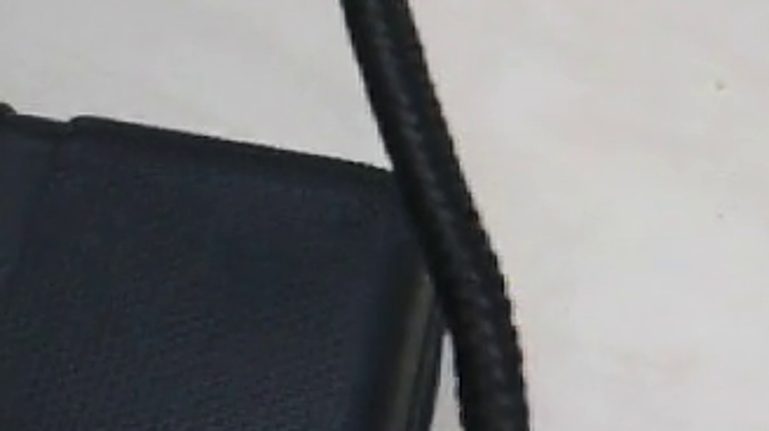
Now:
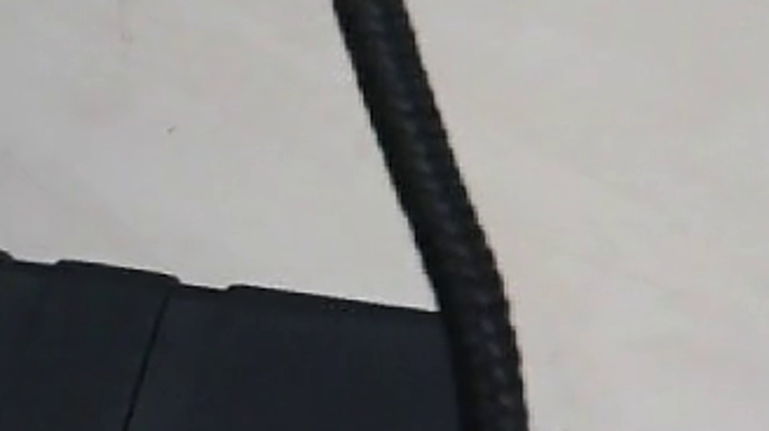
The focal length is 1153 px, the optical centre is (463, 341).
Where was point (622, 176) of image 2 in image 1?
out of view
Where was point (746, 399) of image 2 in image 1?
[672, 178]
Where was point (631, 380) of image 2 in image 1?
[530, 161]
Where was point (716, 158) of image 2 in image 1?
out of view
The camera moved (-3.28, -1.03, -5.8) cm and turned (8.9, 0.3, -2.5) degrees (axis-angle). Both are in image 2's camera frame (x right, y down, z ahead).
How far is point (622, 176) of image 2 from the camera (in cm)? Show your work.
In image 1: out of view, so can't triangulate
Depth ≈ 36.2 cm
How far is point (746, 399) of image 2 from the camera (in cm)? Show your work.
In image 1: (672, 178)
Lens distortion: small
With the camera's turn undone = (672, 178) rotated by (-8.9, -0.3, 2.5) degrees = (667, 367)
Shift in x = 667 - 746 = -79 px
Pixels from centre = 667 - 463 = 204 px
Depth = (focal length × move right - pixels from centre × move ahead) / shift = (1153 × (-3.28) - 204 × (-5.8)) / (-79) = (-3781.84 - (-1183.2)) / (-79) = -2598.64 / (-79) = 32.9 cm
